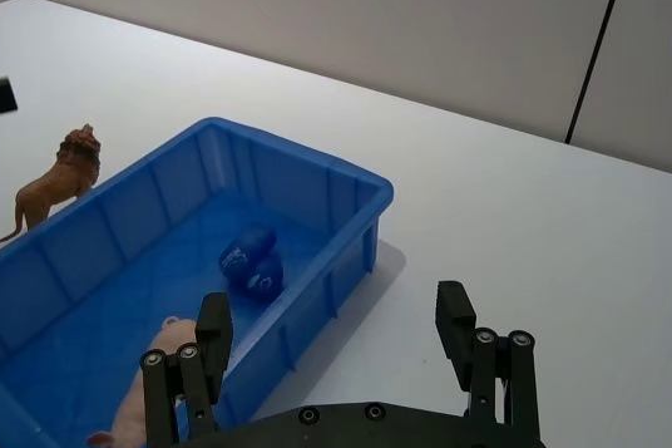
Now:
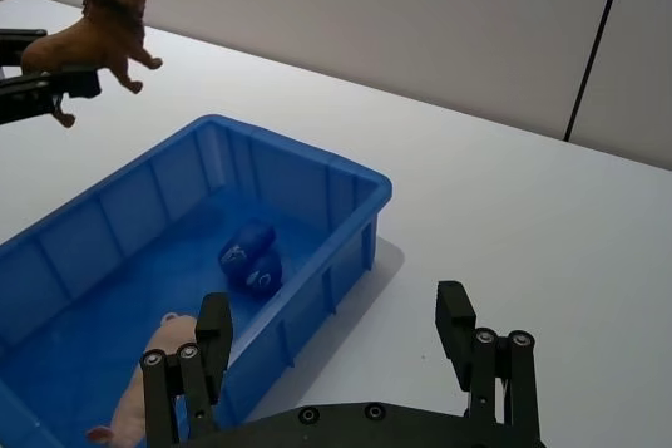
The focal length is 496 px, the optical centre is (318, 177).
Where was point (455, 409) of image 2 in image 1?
[455, 409]
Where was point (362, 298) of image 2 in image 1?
[364, 301]
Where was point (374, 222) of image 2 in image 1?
[375, 225]
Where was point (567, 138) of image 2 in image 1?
[568, 141]
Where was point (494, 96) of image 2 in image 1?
[495, 98]
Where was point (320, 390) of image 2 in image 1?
[321, 393]
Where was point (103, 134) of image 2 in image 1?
[103, 137]
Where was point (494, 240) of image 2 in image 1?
[495, 243]
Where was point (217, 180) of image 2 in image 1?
[218, 182]
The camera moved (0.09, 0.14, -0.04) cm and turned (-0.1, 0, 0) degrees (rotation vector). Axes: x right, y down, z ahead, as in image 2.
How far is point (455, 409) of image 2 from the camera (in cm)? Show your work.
Match in image 1: (455, 409)
Lens distortion: small
Without the rotation = (455, 409) rotated by (0.1, 0, 0) degrees = (455, 408)
Shift in y = 408 − 409 = -1 px, too small to triangulate
Depth ≈ 28.3 cm
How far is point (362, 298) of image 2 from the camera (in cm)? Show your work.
Match in image 1: (364, 301)
Lens distortion: small
Without the rotation = (364, 301) rotated by (0.1, 0, 0) degrees = (364, 300)
Shift in x = 364 − 362 = 2 px, too small to triangulate
Depth ≈ 34.7 cm
